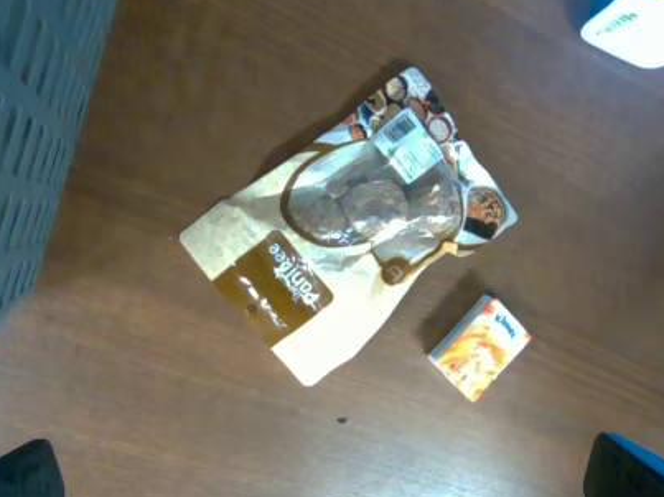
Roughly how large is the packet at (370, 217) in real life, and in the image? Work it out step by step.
Real size ≈ 22.4 cm
Edges: (241, 311), (468, 147)
Size in the image = √((468 - 241)² + (311 - 147)²) = 280 px
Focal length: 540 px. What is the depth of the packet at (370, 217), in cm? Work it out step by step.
Distance from the camera = focal length · real size / size in the image = 540 · 22.4 / 280 = 43.2 cm
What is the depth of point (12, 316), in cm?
39.4
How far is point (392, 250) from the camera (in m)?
0.422
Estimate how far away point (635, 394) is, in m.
0.511
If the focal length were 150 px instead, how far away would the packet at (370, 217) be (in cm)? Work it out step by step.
Distance from the camera = focal length · real size / size in the image = 150 · 22.4 / 280 = 12.0 cm
